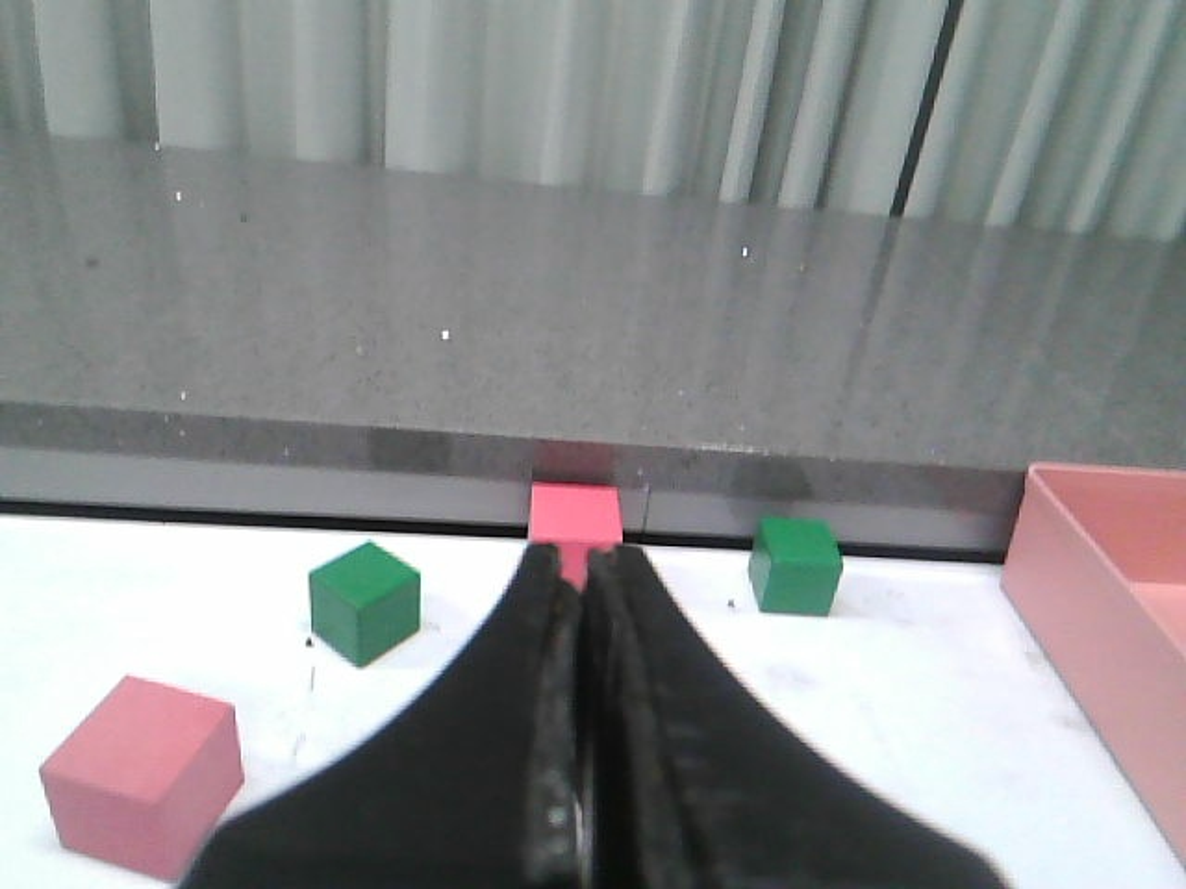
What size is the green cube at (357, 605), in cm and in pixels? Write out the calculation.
True size: about 6.9 cm
Opposite edges: (317, 632), (413, 569)
Size in pixels = sqrt((413 - 317)^2 + (632 - 569)^2) = 115 px
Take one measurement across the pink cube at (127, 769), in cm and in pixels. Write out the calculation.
True size: about 8.1 cm
Opposite edges: (60, 747), (227, 802)
Size in pixels = sqrt((227 - 60)^2 + (802 - 747)^2) = 176 px
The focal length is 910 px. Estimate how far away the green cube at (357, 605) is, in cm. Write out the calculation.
Distance = focal length * true size / size in pixels = 910 * 6.9 / 115 = 54.6 cm
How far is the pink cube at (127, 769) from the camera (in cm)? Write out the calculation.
Distance = focal length * true size / size in pixels = 910 * 8.1 / 176 = 41.9 cm
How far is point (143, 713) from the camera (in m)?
0.43
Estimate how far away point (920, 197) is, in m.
1.22
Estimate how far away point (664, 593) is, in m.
0.11
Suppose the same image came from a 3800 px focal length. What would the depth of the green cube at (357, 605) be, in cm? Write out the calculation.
Distance = focal length * true size / size in pixels = 3800 * 6.9 / 115 = 228.0 cm
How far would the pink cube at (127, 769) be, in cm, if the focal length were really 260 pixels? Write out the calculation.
Distance = focal length * true size / size in pixels = 260 * 8.1 / 176 = 12.0 cm
